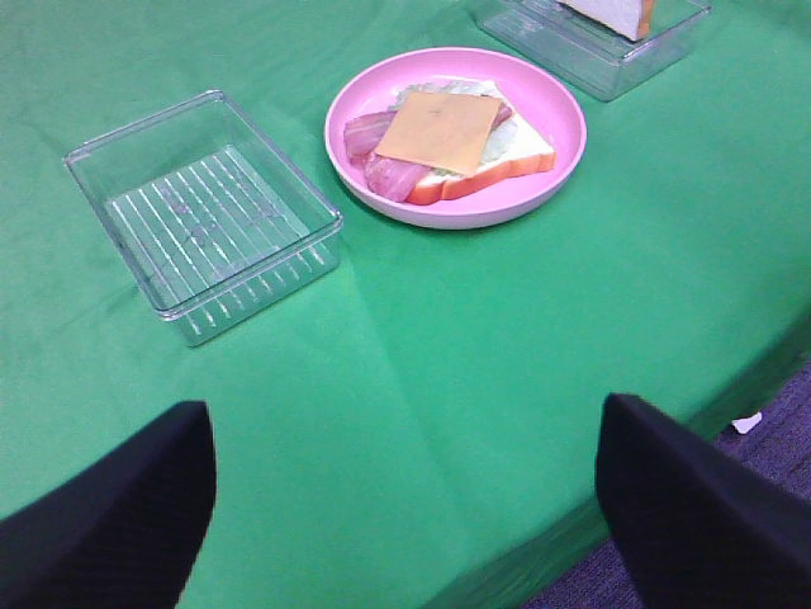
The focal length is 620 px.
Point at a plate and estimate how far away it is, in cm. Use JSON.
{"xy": [545, 102], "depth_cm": 54.2}
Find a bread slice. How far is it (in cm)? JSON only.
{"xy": [631, 22], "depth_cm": 61.2}
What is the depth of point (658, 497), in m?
0.10
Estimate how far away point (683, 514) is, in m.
0.09
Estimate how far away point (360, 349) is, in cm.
41.7
